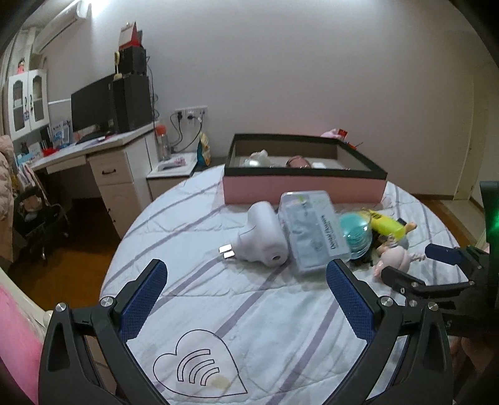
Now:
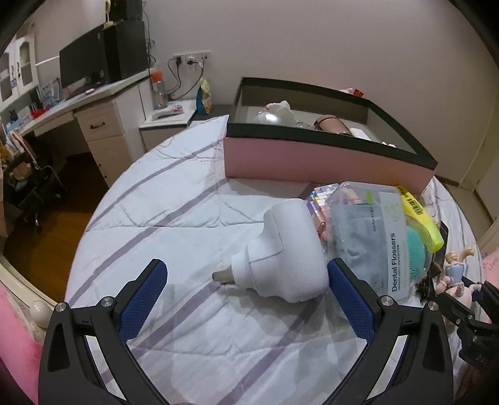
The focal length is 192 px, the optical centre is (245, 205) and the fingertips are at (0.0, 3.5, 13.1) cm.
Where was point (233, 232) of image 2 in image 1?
[231, 232]
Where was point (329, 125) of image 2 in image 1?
[296, 162]
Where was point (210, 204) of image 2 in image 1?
[215, 218]
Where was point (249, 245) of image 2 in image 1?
[240, 230]
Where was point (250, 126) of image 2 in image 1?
[239, 169]
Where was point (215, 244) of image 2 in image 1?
[219, 238]
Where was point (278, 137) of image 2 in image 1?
[259, 174]
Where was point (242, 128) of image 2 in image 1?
[234, 170]
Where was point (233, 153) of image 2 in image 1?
[229, 186]
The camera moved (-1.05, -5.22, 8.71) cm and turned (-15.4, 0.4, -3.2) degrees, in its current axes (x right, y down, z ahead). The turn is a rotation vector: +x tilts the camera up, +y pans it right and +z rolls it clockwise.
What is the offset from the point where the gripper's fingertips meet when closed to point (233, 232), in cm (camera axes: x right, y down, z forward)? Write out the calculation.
Match in image 1: (231, 232)
Lens distortion: small
With the camera's turn undone = (231, 232) rotated by (15.4, -0.4, 3.2) degrees = (230, 179)
Disparity in y = 179 - 232 = -53 px
Pixels from centre = 179 - 205 = -26 px
Depth = (focal length * move down - pixels from centre * move ahead) / disparity = (192 * (-5.22) - (-26) * 8.71) / (-53) = (-1002.24 - (-226.46)) / (-53) = -775.78 / (-53) = 14.6 cm
Right of the camera = (x - centre x) * depth / focal length = (233 - 245) * 14.6 / 192 = -0.9 cm
Down from the camera = (y - centre y) * depth / focal length = (232 - 205) * 14.6 / 192 = 2.1 cm
From the fingertips = (right, down, depth) - fingertips = (-0.9, 2.1, 14.6) - (0.0, 3.5, 13.1) = (-0.9, -1.4, 1.5) cm
If I closed now, would that point be between the fingertips? no
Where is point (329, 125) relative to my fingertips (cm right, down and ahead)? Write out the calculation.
Match in image 1: (296, 162)
Lens distortion: too large to triangulate
Estimated depth ≈ 19.8 cm
Right of the camera ≈ 10.0 cm
Down from the camera ≈ -9.5 cm
From the fingertips = (right, down, depth) - fingertips = (10.0, -9.5, 19.8) - (0.0, 3.5, 13.1) = (10.0, -13.0, 6.7) cm
If I closed now, would that point be between the fingertips? no
